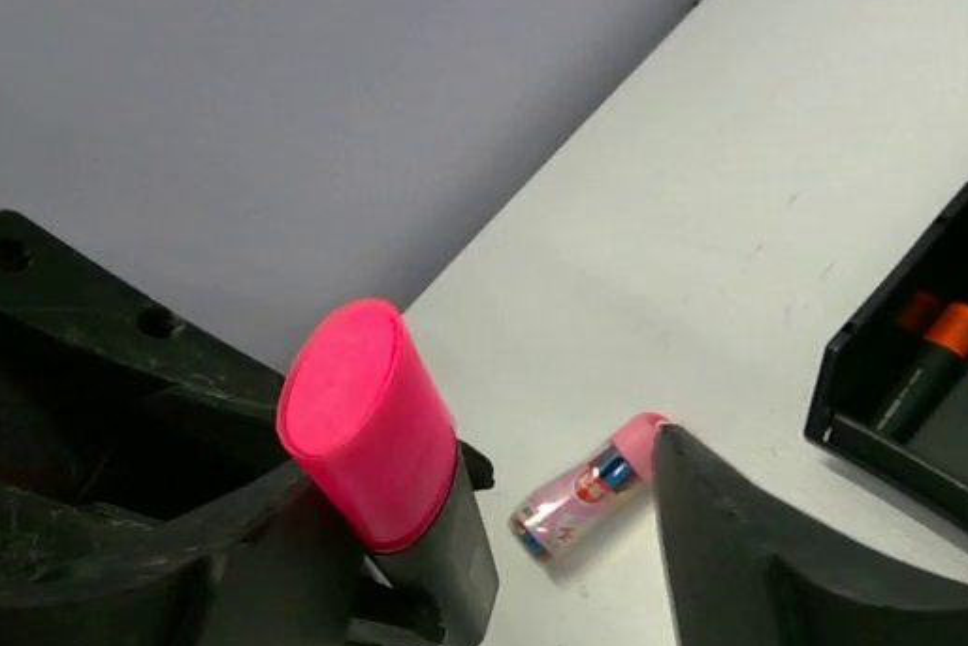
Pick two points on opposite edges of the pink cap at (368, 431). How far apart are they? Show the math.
Actual size ≈ 2.2 cm
Opposite edges: (312, 478), (431, 379)
Size in pixels = √((431 - 312)² + (478 - 379)²) = 155 px
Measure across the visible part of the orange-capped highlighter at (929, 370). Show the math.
Actual size ≈ 2.7 cm
Opposite edges: (913, 360), (951, 385)
Size in pixels = √((951 - 913)² + (385 - 360)²) = 45 px
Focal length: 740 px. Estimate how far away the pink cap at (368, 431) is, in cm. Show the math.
Distance = focal length · actual size / size in pixels = 740 · 2.2 / 155 = 10.5 cm
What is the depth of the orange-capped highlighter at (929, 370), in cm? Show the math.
Distance = focal length · actual size / size in pixels = 740 · 2.7 / 45 = 44.4 cm
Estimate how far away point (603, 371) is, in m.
0.60
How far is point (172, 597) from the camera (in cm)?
6.9
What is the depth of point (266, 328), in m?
0.76
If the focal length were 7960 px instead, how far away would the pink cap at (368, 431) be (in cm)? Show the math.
Distance = focal length · actual size / size in pixels = 7960 · 2.2 / 155 = 113.0 cm
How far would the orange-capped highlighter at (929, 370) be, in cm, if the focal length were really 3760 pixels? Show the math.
Distance = focal length · actual size / size in pixels = 3760 · 2.7 / 45 = 225.6 cm
